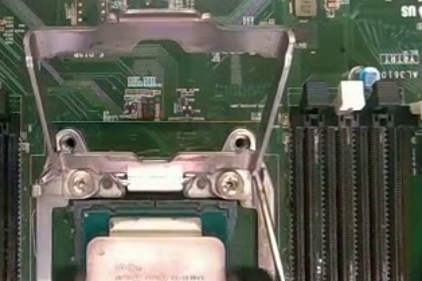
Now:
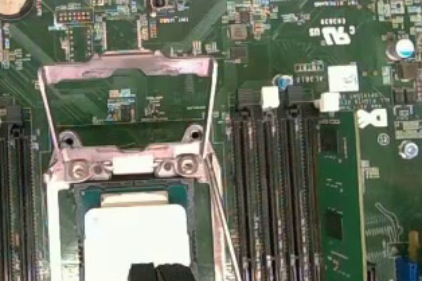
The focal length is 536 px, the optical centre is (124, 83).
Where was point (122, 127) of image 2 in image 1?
[143, 127]
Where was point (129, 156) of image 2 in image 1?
[151, 167]
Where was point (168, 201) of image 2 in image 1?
[201, 231]
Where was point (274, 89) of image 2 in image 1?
[357, 85]
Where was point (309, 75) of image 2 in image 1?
[399, 70]
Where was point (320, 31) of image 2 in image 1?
[416, 11]
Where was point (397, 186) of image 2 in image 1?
out of view
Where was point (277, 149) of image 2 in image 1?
[352, 168]
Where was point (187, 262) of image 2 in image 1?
out of view
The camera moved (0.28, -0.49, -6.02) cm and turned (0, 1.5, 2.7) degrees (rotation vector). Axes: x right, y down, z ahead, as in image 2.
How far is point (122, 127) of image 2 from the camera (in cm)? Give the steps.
Same point in image 1: (143, 127)
Lens distortion: small
Without the rotation = (143, 127) rotated by (0, -1.5, -2.7) degrees = (131, 126)
Shift in x = 131 - 122 = 9 px, too small to triangulate
Depth by eye ≈ 23.4 cm
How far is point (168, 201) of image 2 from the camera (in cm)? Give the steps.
Same point in image 1: (201, 231)
Lens distortion: small
Without the rotation = (201, 231) rotated by (0, -1.5, -2.7) degrees = (194, 227)
Shift in x = 194 - 168 = 26 px
Pixels from centre = 194 - 124 = 70 px
Depth = (focal length * move right - pixels from centre * move ahead) / shift = (536 * 0.28 - 70 * (-6.02)) / 26 = (150.08 - (-421.4)) / 26 = 571.48 / 26 = 22.0 cm
